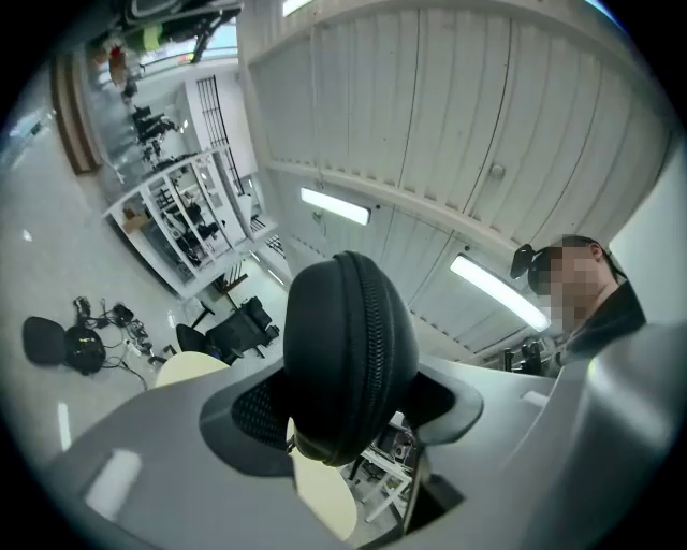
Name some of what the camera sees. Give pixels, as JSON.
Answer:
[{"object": "black zippered oval case", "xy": [350, 345]}]

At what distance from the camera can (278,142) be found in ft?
7.523

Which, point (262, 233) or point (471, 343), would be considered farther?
point (262, 233)

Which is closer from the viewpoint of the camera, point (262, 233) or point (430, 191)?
point (430, 191)

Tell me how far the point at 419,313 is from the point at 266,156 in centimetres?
414.2

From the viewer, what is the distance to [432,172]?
4.253ft

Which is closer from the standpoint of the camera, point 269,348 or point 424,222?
point 424,222

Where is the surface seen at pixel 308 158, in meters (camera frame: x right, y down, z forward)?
(-0.530, -1.791, 2.163)

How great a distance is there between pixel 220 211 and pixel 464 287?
8.930 metres

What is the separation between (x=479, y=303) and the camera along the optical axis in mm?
1740

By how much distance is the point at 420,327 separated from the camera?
2685 mm

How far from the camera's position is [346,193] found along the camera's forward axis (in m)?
2.186

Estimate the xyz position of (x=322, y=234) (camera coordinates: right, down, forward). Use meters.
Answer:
(-0.352, -0.685, 2.729)

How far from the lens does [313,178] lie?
7.841 feet

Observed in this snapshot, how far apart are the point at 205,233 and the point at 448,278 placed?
250.30 inches

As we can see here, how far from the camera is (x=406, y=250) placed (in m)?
2.118

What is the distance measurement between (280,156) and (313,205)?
1.159 meters

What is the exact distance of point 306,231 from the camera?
11.726 feet
